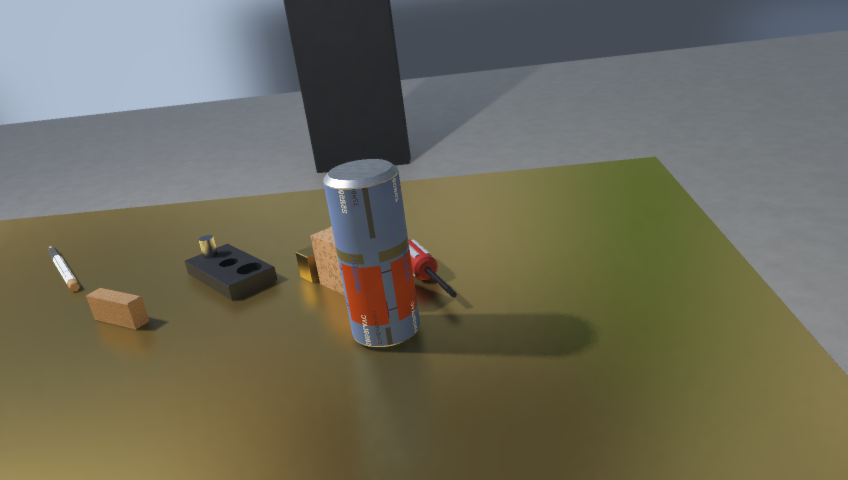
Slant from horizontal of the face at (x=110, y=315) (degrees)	90
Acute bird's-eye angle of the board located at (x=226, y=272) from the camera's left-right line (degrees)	47
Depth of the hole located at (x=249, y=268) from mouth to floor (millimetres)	8
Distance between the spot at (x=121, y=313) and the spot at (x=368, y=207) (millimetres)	267
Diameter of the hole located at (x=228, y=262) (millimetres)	18
